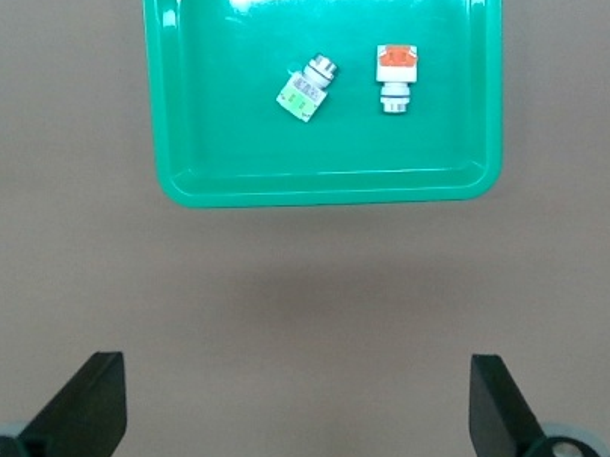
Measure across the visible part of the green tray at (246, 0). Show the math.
True size ≈ 32.8 cm
Edge pixels: (150, 68), (500, 56)
Size in pixels = √((500 − 150)² + (68 − 56)²) = 350 px
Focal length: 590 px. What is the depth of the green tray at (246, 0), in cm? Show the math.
Distance from the camera = focal length × true size ÷ size in pixels = 590 × 32.8 ÷ 350 = 55.3 cm
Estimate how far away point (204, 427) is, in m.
0.626
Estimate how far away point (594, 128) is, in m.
0.575
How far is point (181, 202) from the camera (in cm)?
56.8
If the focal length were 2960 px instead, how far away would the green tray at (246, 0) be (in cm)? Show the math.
Distance from the camera = focal length × true size ÷ size in pixels = 2960 × 32.8 ÷ 350 = 277.4 cm
